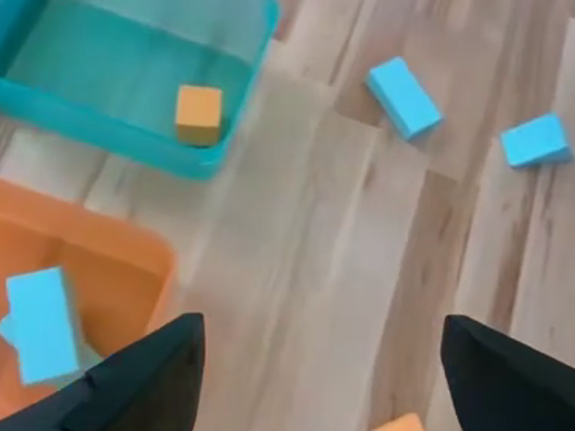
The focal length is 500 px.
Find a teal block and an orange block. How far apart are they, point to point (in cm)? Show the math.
Teal block: pixel (41, 323), depth ~ 27.5 cm
Orange block: pixel (197, 112), depth ~ 33.7 cm
Difference in the image plane ~ 15.3 cm
Depth difference = 33.7 - 27.5 = 6.2 cm
Total distance = sqrt(difference in the image plane**2 + depth difference**2) = sqrt(15.3**2 + 6.2**2) = 16.5 cm
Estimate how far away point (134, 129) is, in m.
0.29
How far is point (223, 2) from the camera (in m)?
0.35
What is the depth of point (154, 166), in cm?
35.5
